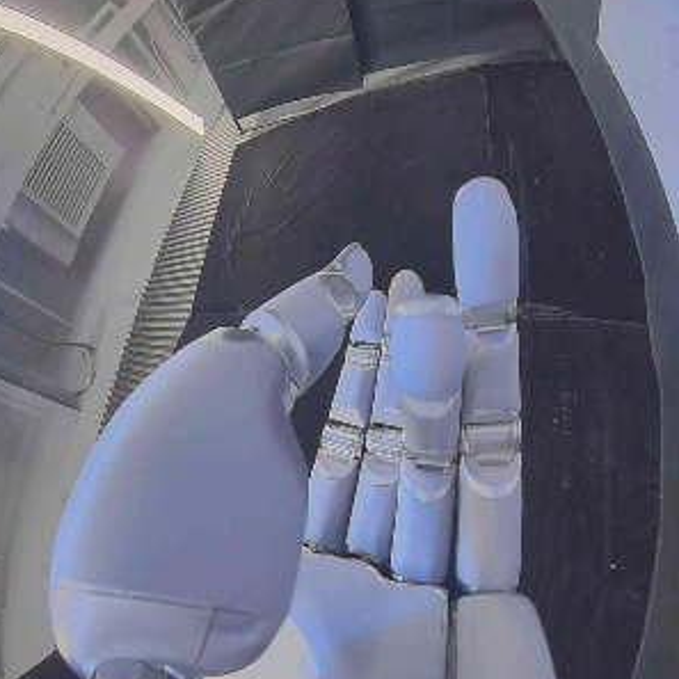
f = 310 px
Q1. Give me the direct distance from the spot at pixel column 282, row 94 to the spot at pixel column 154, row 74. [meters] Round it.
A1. I get 1.68 meters.

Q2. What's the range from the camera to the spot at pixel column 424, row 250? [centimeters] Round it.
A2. Somewhere near 76 centimeters.

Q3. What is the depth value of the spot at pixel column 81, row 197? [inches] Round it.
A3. 55 inches or so.

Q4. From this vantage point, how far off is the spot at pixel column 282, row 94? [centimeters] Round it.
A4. I'd estimate 107 centimeters.

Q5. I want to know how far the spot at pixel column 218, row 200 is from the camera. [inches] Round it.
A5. The spot at pixel column 218, row 200 sits about 47 inches away.

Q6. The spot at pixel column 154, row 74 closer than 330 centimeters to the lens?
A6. Yep.

